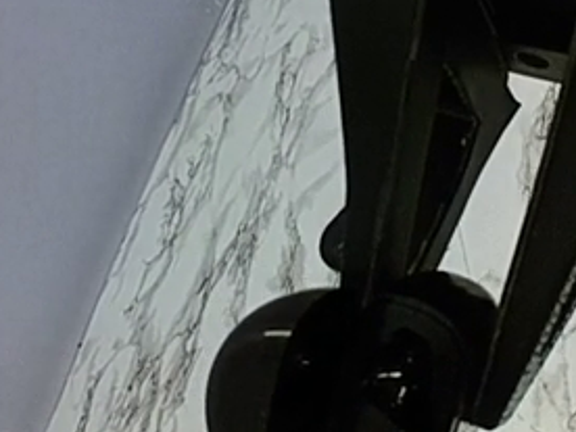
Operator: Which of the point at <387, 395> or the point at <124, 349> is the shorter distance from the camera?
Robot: The point at <387, 395>.
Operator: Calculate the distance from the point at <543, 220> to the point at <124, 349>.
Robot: 583 mm.
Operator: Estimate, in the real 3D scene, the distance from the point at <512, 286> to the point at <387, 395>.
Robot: 26 mm.
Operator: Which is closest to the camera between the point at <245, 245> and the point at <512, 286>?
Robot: The point at <512, 286>.
